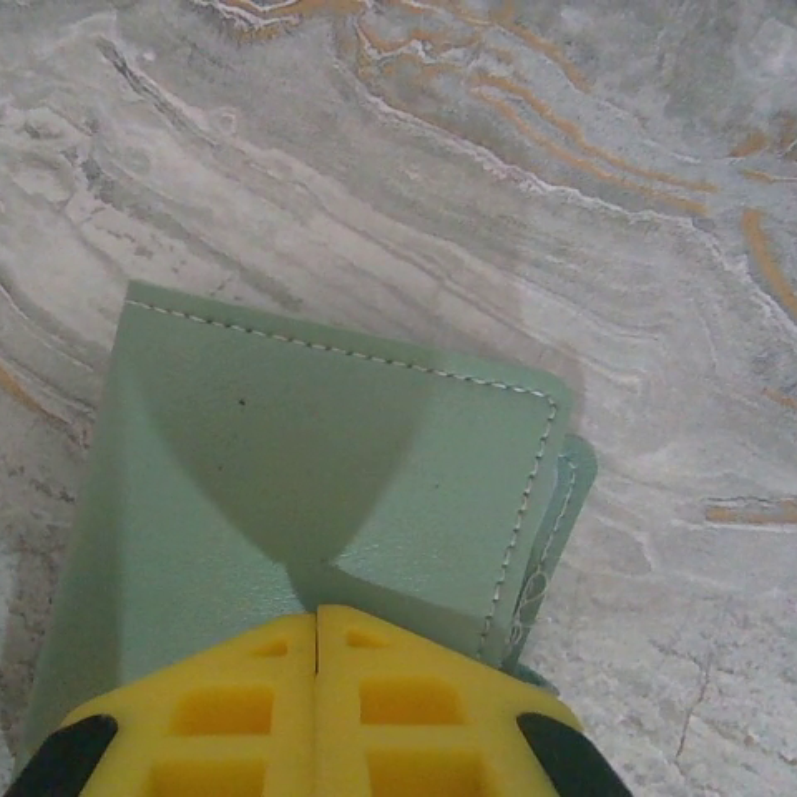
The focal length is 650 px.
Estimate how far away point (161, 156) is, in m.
0.110
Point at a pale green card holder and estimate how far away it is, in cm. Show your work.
Location: (289, 465)
Endpoints: (76, 516), (534, 616)
Size in the image = sqrt((534 - 76)^2 + (616 - 516)^2) = 469 px
Actual size ≈ 7.8 cm
Distance = focal length * actual size / size in the image = 650 * 7.8 / 469 = 10.8 cm
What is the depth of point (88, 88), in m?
0.110
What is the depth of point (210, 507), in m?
0.101
